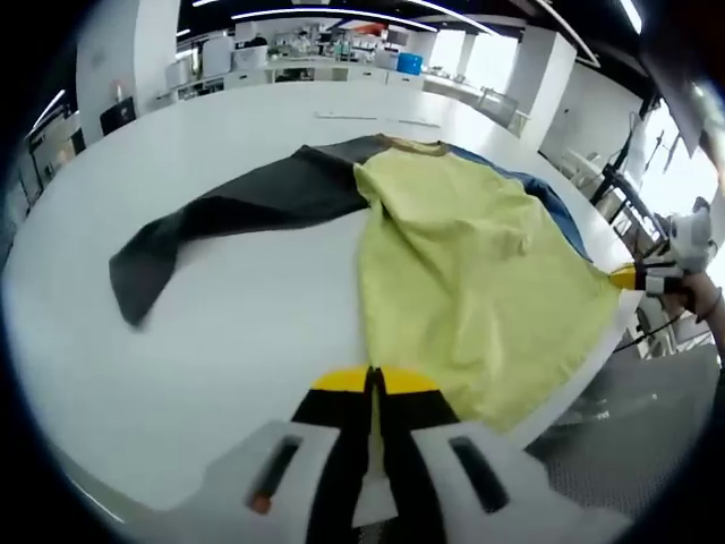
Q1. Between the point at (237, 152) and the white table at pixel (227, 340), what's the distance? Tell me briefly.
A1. It's about 295 mm.

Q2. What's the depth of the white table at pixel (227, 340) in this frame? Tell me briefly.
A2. Maybe 135 mm.

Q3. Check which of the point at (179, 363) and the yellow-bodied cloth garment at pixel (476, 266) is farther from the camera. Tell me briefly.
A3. The yellow-bodied cloth garment at pixel (476, 266), it's more distant.

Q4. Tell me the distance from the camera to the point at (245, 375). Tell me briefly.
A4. Close to 124 mm.

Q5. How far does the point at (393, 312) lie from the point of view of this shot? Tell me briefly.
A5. About 170 mm from the camera.

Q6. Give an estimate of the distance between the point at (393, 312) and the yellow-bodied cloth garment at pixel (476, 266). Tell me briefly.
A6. Somewhere around 95 mm.

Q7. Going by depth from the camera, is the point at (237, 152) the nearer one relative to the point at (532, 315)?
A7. no

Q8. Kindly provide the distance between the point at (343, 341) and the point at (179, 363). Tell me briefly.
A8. It's about 122 mm.

